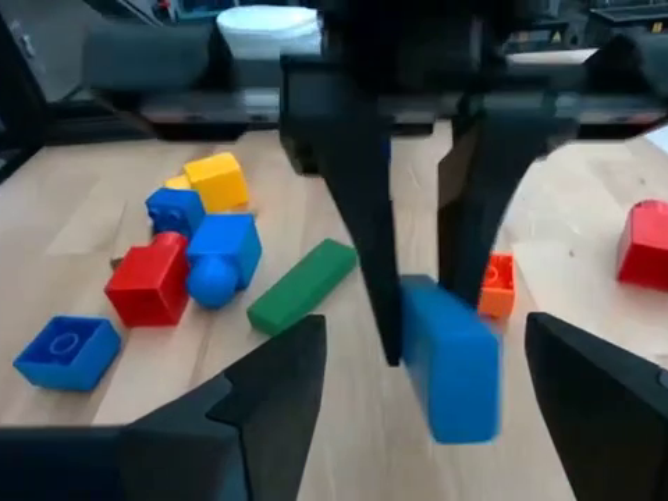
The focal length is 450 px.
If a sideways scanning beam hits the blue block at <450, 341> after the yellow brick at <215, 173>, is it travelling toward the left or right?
right

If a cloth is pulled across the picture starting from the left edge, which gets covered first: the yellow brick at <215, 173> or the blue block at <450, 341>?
the yellow brick

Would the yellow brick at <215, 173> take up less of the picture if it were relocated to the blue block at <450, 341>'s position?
no

